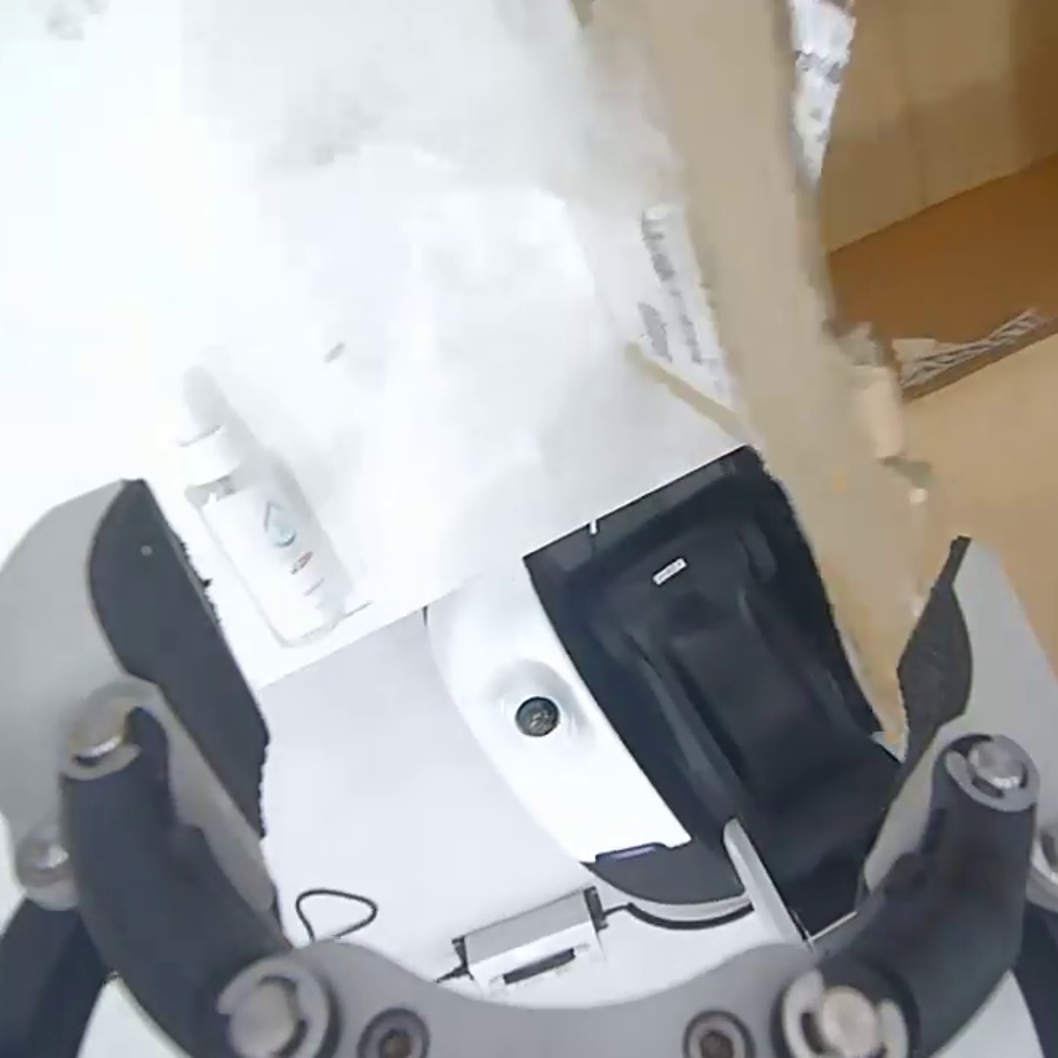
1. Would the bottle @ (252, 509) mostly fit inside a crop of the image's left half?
Yes.
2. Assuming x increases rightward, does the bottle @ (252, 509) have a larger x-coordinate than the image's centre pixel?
No.
